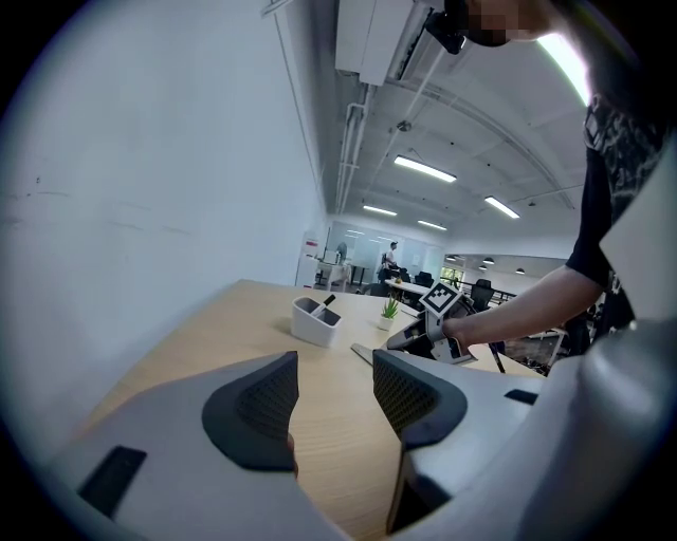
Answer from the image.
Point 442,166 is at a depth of 3.06 meters.
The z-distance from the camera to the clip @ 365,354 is 0.37 meters.
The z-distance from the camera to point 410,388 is 0.06 meters.
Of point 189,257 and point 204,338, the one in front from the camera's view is point 204,338.
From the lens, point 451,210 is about 4.73 meters away.
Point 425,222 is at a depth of 4.95 meters.
